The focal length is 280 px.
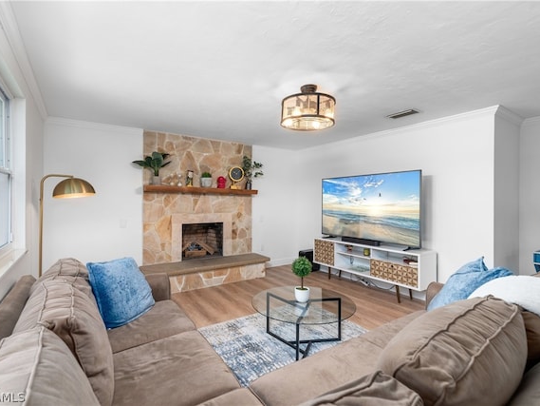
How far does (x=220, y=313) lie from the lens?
3.25 metres

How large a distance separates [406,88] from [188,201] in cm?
346

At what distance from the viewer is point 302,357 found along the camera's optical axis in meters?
2.35

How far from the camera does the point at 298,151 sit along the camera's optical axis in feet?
19.3

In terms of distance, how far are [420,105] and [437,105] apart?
19 centimetres

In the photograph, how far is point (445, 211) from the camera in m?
3.69

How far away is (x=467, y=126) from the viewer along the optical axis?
3.48 meters

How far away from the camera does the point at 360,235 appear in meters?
4.33

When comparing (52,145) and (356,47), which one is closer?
(356,47)

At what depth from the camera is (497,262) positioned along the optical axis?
3.36 meters

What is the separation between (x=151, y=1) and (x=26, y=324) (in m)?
1.67

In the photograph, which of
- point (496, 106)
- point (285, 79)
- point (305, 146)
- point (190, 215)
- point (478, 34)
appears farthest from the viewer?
point (305, 146)

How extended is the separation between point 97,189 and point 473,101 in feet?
15.6

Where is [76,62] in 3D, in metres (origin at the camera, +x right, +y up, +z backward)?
(-1.54, 1.11, -2.16)

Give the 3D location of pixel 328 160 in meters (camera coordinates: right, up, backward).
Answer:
(1.08, 0.79, -5.22)

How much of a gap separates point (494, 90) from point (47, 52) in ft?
12.8

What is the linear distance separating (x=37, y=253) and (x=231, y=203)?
285cm

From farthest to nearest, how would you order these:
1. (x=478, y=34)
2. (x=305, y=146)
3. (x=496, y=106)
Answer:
(x=305, y=146) > (x=496, y=106) > (x=478, y=34)

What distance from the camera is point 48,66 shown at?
221 centimetres

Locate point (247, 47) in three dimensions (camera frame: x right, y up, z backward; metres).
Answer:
(-0.16, 1.10, -1.96)

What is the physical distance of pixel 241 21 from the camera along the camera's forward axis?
1695 mm

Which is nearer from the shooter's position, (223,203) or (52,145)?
(52,145)

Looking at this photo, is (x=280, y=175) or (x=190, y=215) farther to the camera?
(x=280, y=175)
